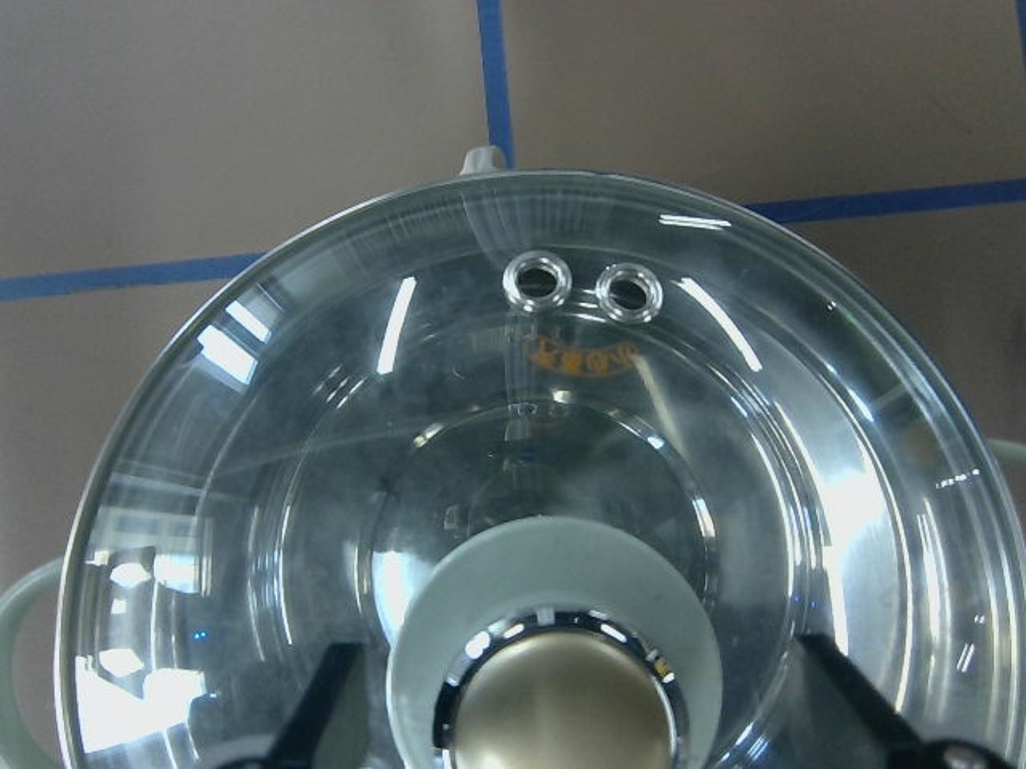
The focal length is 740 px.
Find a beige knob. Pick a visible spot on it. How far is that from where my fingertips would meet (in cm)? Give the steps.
Where the fingertips would meet: pixel (572, 658), depth ≈ 16.0 cm
Beige knob: pixel (561, 700), depth ≈ 12.7 cm
Forward = object depth - fingertip depth = 12.7 - 16.0 = -3.3 cm
Right of the fingertips ≈ -0.4 cm
Down from the fingertips ≈ -0.5 cm
Distance = √(forward² + right² + down²) = √((-3.3)² + (-0.4)² + (-0.5)²) = 3.4 cm
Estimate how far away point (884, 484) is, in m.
0.192
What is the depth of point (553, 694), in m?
0.127
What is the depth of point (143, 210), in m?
0.325
